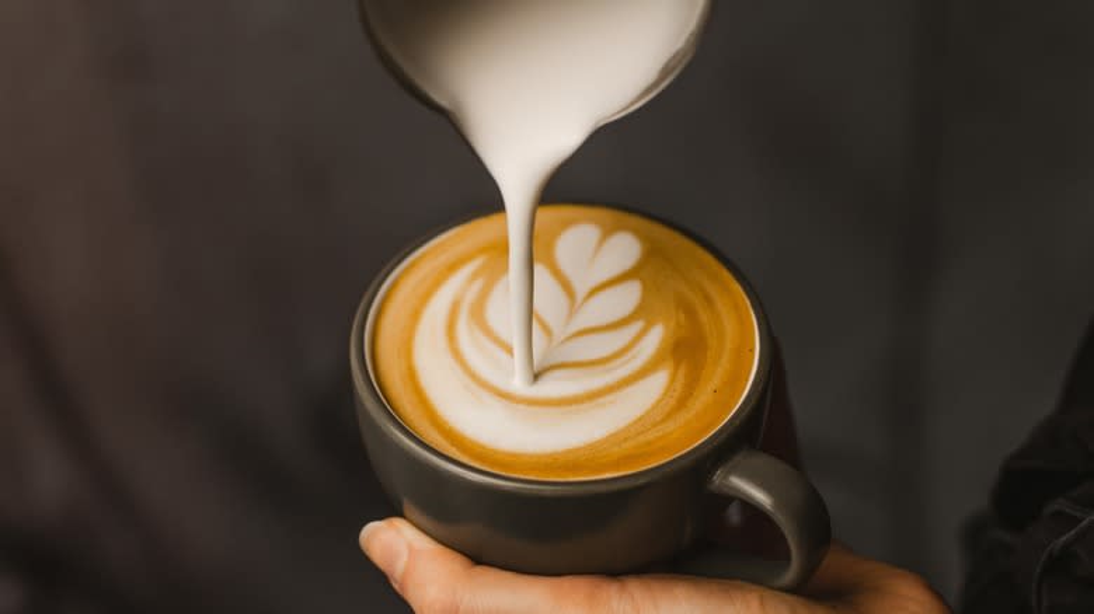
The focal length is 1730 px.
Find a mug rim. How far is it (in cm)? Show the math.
Location: (522, 482)
Endpoints: (354, 381), (766, 381)
Apparent size = 766 - 354 = 412 px
Physical size ≈ 10.0 cm
Distance from the camera = focal length · physical size / apparent size = 1730 · 10.0 / 412 = 42.0 cm
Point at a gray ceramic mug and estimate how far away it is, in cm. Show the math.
Location: (606, 502)
Endpoints: (370, 456), (825, 519)
Apparent size = √((825 - 370)² + (519 - 456)²) = 459 px
Physical size ≈ 11.0 cm
Distance from the camera = focal length · physical size / apparent size = 1730 · 11.0 / 459 = 41.5 cm
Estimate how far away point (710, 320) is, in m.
0.464
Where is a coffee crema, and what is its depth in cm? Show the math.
Location: (588, 345)
Endpoints: (369, 348), (753, 342)
Apparent size = √((753 - 369)² + (348 - 342)²) = 384 px
Physical size ≈ 10.1 cm
Distance from the camera = focal length · physical size / apparent size = 1730 · 10.1 / 384 = 45.5 cm
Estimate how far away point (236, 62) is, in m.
0.593
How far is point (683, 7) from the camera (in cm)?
42.8
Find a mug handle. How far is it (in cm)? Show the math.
Location: (781, 509)
Endpoints: (762, 452), (777, 588)
Apparent size = √((777 - 762)² + (588 - 452)²) = 137 px
Physical size ≈ 3.3 cm
Distance from the camera = focal length · physical size / apparent size = 1730 · 3.3 / 137 = 41.7 cm
